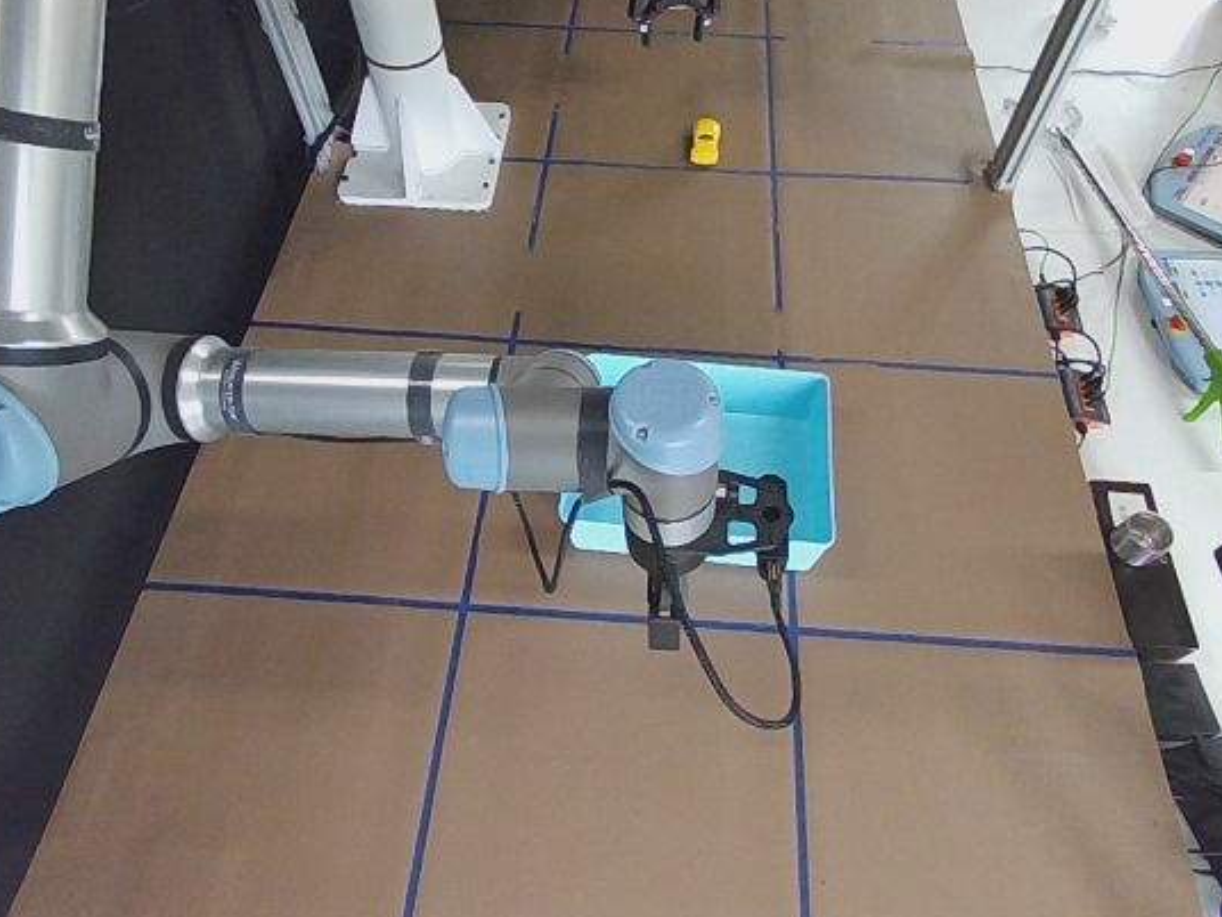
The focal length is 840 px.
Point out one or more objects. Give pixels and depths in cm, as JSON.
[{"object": "steel cylinder weight", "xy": [1141, 539], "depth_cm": 108.4}, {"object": "aluminium frame post", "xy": [1061, 71], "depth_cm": 124.5}]
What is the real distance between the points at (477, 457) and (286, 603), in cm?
59.1
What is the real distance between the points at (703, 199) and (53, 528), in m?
1.037
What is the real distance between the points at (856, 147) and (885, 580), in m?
0.812
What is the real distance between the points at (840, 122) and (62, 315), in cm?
131.1
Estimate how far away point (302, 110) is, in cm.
139.8
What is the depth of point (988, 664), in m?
0.984
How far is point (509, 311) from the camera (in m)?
1.287
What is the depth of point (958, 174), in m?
1.464
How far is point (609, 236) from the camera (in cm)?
138.6
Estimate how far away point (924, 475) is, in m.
1.126
